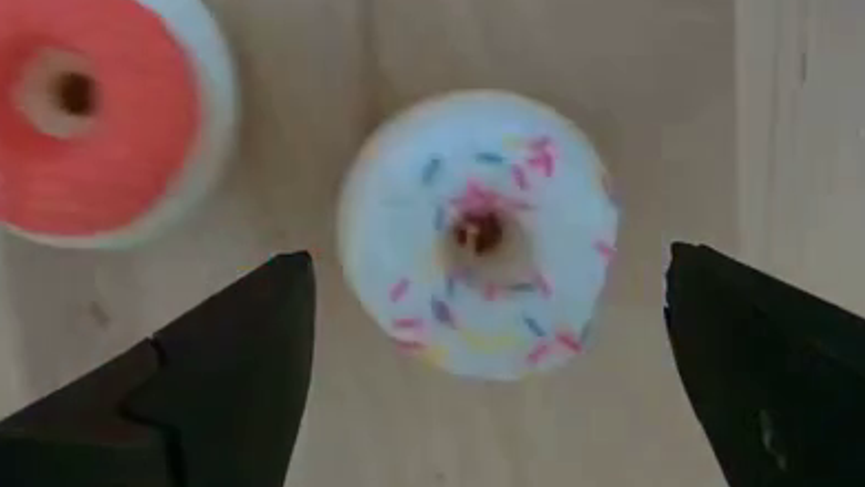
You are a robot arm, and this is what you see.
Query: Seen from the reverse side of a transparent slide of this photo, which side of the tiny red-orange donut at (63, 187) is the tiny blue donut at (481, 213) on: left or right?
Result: Left.
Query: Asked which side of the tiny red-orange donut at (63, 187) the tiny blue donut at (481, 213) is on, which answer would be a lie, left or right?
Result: Left.
